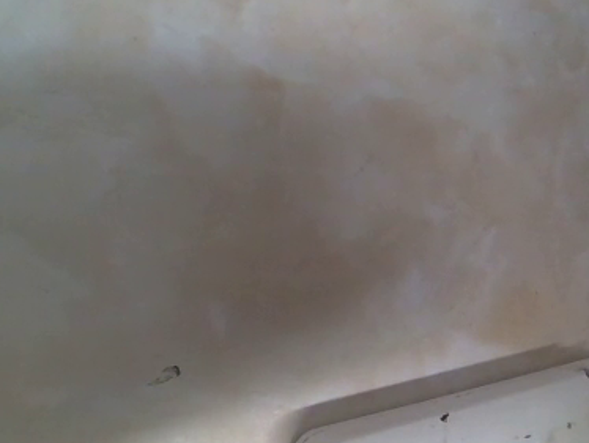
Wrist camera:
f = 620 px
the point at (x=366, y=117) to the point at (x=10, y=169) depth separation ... 1.4 inches
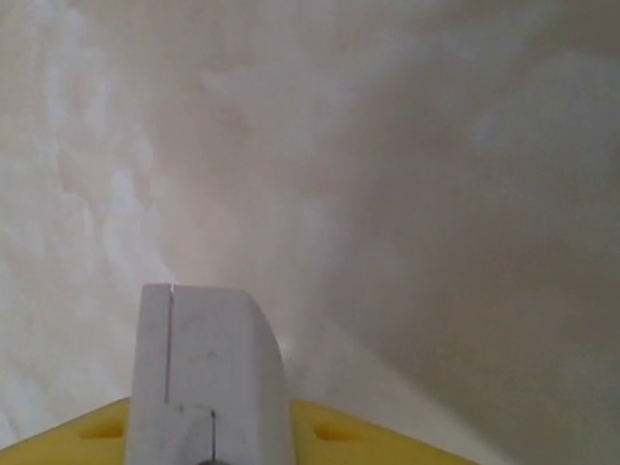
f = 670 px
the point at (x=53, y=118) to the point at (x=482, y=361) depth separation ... 2.1 inches
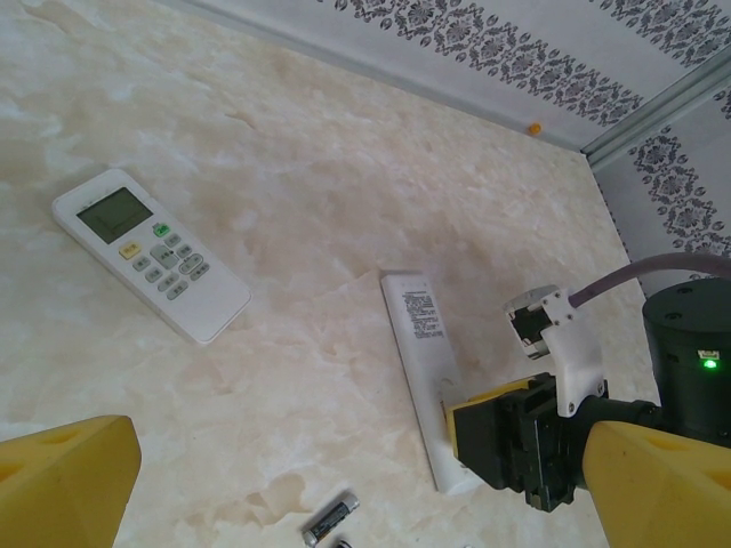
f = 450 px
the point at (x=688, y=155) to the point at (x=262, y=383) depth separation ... 14.8 inches
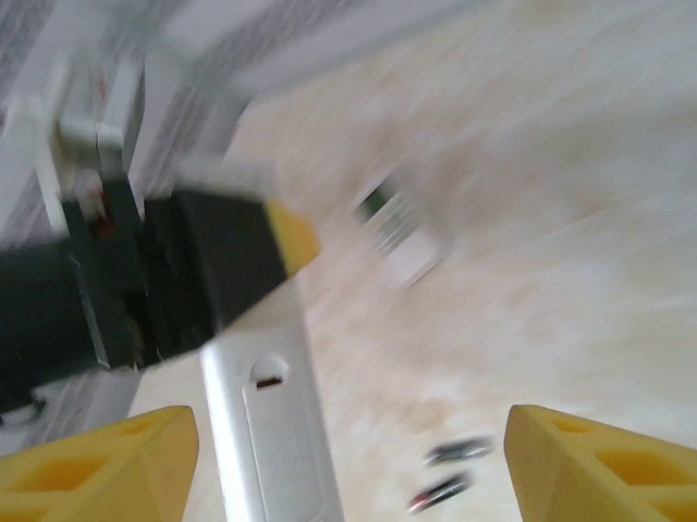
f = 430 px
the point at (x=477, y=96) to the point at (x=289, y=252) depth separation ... 9.3 inches
